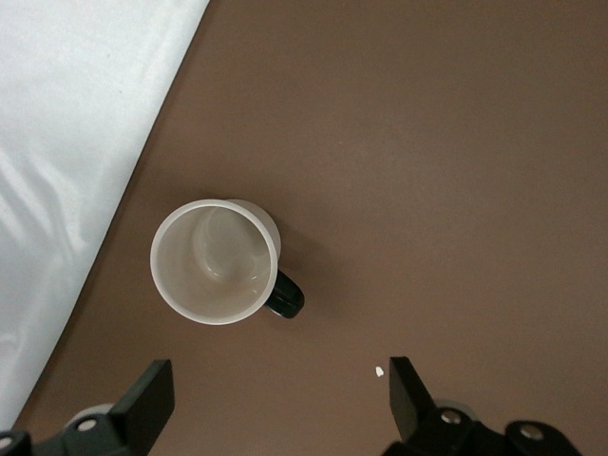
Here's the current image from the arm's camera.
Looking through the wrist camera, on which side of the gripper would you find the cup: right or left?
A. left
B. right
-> A
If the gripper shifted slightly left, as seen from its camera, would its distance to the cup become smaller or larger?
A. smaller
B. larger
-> A
